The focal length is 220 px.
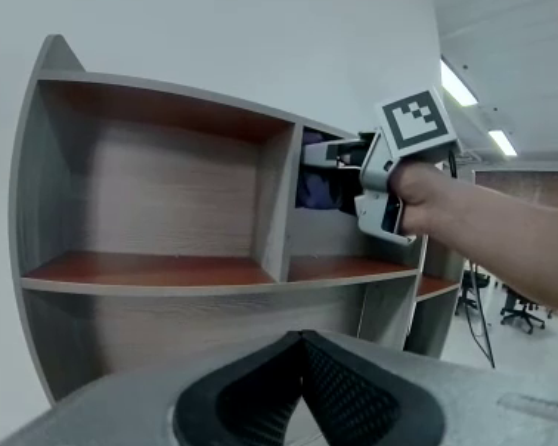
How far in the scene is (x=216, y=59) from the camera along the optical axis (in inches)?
13.34

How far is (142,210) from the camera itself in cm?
32.1

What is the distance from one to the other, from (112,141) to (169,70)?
146 millimetres

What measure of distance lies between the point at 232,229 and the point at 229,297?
0.124 meters

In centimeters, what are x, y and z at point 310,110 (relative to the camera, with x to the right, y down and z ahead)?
(6.1, -23.0, 42.0)

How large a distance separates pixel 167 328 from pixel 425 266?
2.342 feet

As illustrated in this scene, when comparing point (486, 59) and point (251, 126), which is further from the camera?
point (486, 59)

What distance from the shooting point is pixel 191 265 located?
0.313 m

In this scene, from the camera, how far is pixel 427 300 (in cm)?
59.4

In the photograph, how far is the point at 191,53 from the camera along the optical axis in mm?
322

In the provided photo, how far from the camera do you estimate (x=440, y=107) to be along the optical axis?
0.164m

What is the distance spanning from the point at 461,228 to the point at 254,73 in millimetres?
410

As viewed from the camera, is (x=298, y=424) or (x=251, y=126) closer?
(x=251, y=126)

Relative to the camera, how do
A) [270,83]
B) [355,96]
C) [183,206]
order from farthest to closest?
[355,96] > [270,83] > [183,206]

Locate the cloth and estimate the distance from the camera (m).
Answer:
(316, 189), 0.281 m

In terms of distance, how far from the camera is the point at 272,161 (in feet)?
1.053

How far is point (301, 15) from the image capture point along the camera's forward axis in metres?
0.386

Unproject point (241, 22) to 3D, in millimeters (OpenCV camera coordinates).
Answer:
(-82, -382, 344)
